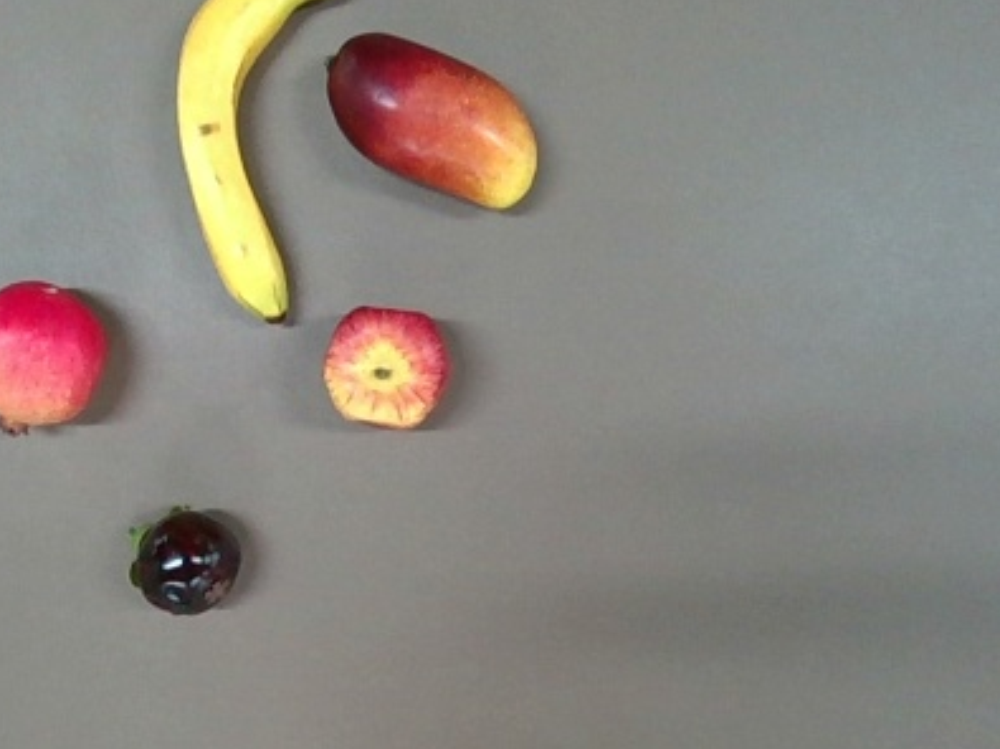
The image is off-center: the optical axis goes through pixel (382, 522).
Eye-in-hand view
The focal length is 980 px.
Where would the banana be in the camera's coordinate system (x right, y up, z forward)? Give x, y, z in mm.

(-71, 271, 517)

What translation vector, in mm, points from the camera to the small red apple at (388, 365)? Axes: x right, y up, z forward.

(3, 82, 513)

